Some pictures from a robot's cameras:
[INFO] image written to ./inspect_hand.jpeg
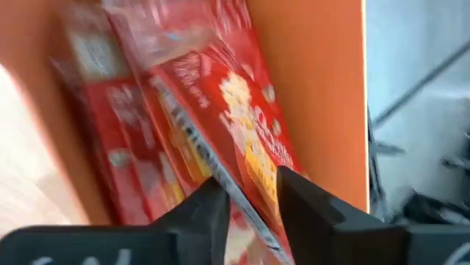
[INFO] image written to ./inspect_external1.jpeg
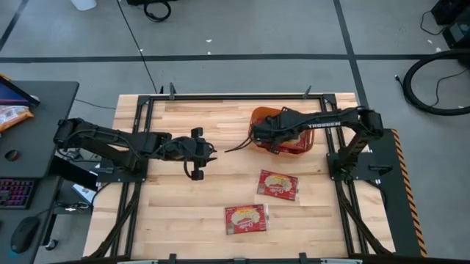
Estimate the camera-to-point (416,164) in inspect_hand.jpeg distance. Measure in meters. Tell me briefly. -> The camera is 2.44 metres from point (416,164) in inspect_hand.jpeg.
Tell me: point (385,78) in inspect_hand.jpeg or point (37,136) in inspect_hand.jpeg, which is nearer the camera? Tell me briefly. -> The nearer one is point (37,136) in inspect_hand.jpeg.
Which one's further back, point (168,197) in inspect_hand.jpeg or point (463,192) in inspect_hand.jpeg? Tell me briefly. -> That would be point (463,192) in inspect_hand.jpeg.
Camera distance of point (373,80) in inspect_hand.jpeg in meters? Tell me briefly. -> Approximately 1.79 metres.
